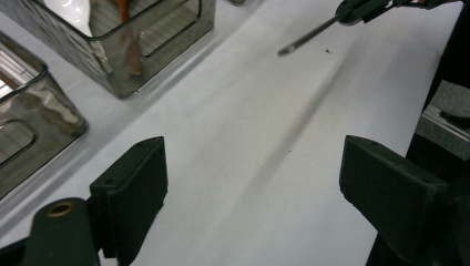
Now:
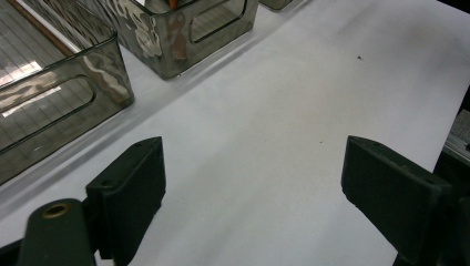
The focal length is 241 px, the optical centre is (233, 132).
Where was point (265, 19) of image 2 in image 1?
[227, 15]
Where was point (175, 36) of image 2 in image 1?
[124, 53]
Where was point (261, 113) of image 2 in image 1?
[227, 126]
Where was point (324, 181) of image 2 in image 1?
[295, 192]
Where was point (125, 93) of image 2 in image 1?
[77, 121]
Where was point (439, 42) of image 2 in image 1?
[405, 26]
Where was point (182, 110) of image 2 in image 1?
[142, 131]
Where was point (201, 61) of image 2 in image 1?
[159, 72]
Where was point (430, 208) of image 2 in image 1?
on the gripper
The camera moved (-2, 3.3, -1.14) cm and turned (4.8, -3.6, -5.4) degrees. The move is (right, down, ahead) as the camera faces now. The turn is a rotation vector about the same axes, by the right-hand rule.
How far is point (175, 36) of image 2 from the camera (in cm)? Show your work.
Match in image 1: (124, 53)
Lens distortion: small
Without the rotation = (124, 53) rotated by (-4.8, 3.6, 5.4) degrees = (151, 68)
Shift in y = 68 - 36 = 32 px
Pixels from centre = 68 - 132 = -64 px
Depth = (focal length * move down - pixels from centre * move ahead) / shift = (241 * 3.3 - (-64) * (-1.14)) / 32 = (795.3 - 72.96) / 32 = 722.34 / 32 = 22.6 cm
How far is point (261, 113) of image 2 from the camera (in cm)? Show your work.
Match in image 1: (227, 126)
Lens distortion: small
Without the rotation = (227, 126) rotated by (-4.8, 3.6, 5.4) degrees = (242, 146)
Shift in y = 146 - 113 = 33 px
Pixels from centre = 146 - 132 = 14 px
Depth = (focal length * move down - pixels from centre * move ahead) / shift = (241 * 3.3 - 14 * (-1.14)) / 33 = (795.3 - (-15.96)) / 33 = 811.26 / 33 = 24.6 cm
